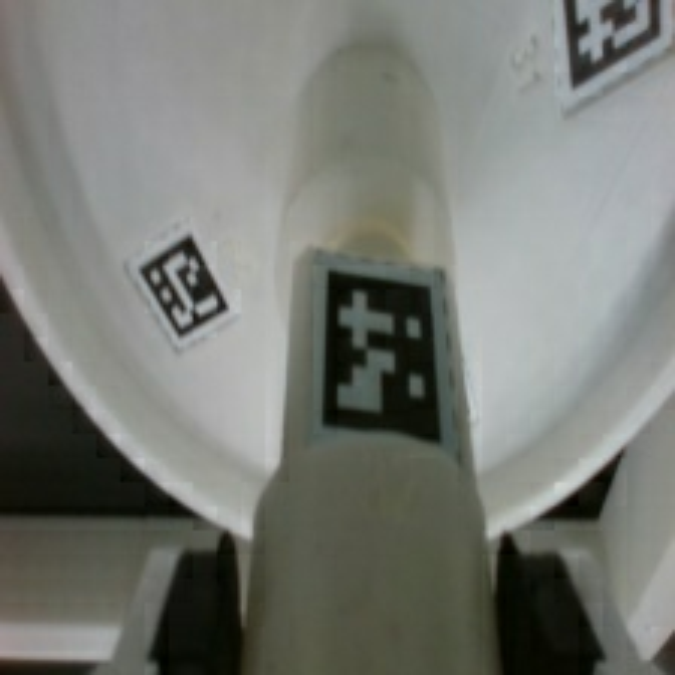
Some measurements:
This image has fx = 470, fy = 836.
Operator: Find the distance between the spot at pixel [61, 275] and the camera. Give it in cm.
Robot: Roughly 14.6 centimeters.
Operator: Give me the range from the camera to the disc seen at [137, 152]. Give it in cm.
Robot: Roughly 13.4 centimeters from the viewpoint.
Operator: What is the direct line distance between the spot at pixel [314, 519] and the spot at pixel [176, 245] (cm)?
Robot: That's roughly 9.7 centimeters.
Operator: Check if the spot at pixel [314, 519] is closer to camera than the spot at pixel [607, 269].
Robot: yes
